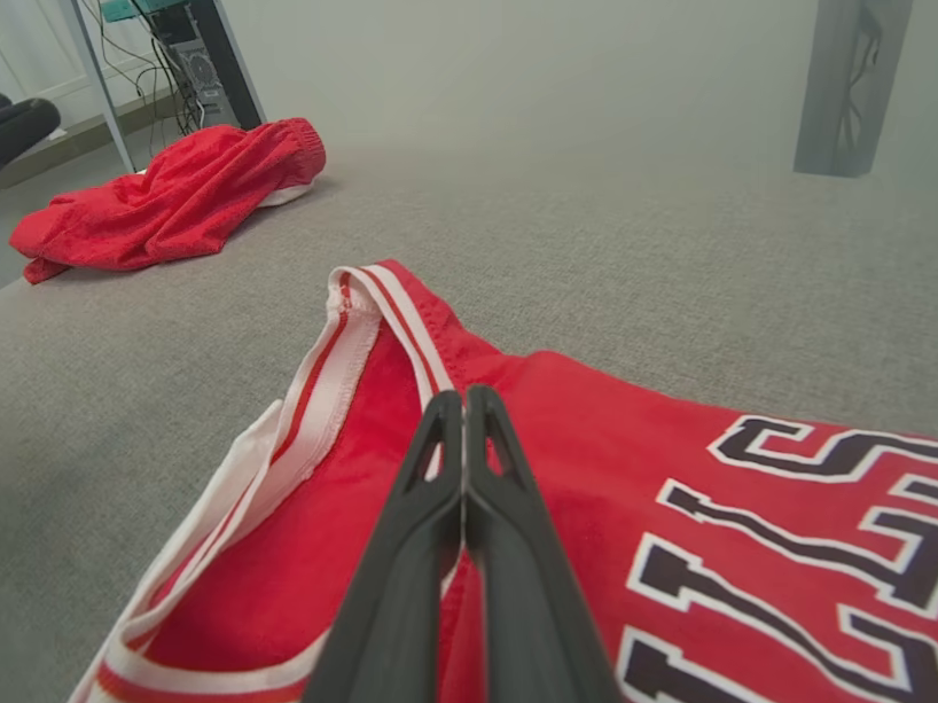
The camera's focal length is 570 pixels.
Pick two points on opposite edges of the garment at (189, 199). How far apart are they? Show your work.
True span ~ 24.9 cm
Edges: (25, 276), (319, 139)
Span in the image = sqrt((319 - 25)**2 + (276 - 139)**2) = 324 px
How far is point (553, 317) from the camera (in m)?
0.245
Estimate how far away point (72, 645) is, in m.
0.187
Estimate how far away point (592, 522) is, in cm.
12.5
